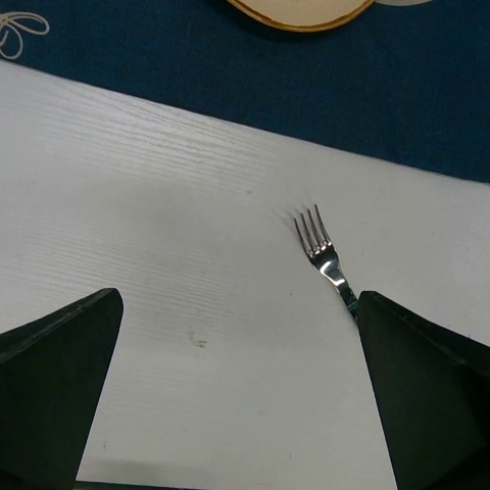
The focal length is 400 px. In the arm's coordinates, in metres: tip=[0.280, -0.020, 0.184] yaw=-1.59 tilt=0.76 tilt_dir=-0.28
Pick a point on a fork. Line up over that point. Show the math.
Fork: pixel (317, 247)
Going straight down, the gripper lands at: (196, 240)
Offset right in the picture ≈ 0.099 m
Offset up in the picture ≈ -0.009 m
Picture right, in the arm's axes = (cos(yaw), sin(yaw)) = (cos(-1.59), sin(-1.59)) = (-0.019, -1.000)
Picture up, in the arm's axes = (-sin(yaw), cos(yaw)) = (1.000, -0.019)
Move = offset right × picture right + offset up × picture up = 0.099 × (-0.019, -1.000) + (-0.009) × (1.000, -0.019) = (-0.011, -0.099) m
New position = tip + move = (0.280, -0.020) + (-0.011, -0.099) = (0.269, -0.119) m
Length of the move = √((-0.011)² + (-0.099)²) = 0.100 m
Lined up already (within 0.02 m)? 0.100 ≥ 0.02, so no
